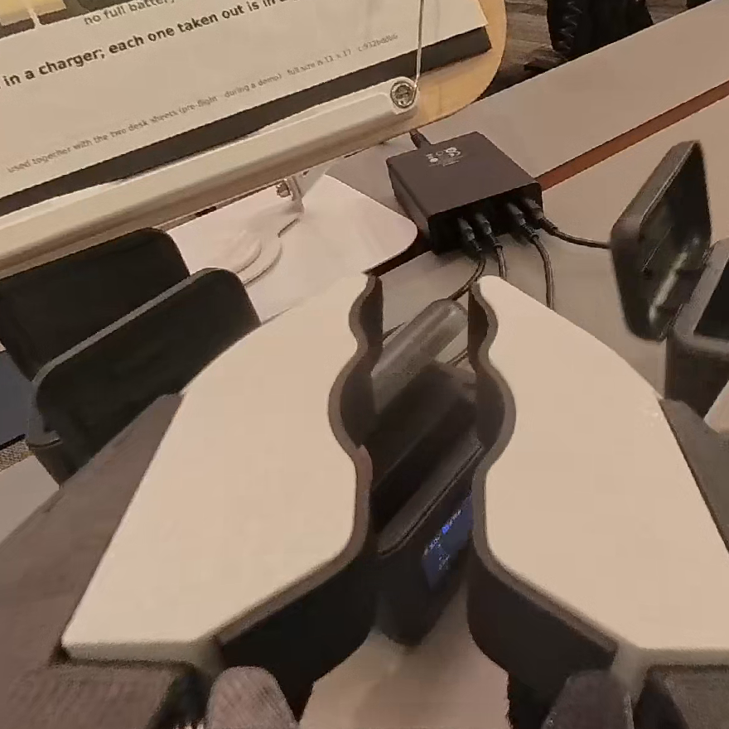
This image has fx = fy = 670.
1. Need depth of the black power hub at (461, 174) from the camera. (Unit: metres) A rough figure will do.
0.40m
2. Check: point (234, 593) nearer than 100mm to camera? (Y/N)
Y
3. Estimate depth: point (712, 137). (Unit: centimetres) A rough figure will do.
42cm
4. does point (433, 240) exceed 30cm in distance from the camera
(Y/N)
Y
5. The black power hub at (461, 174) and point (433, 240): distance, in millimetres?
55mm
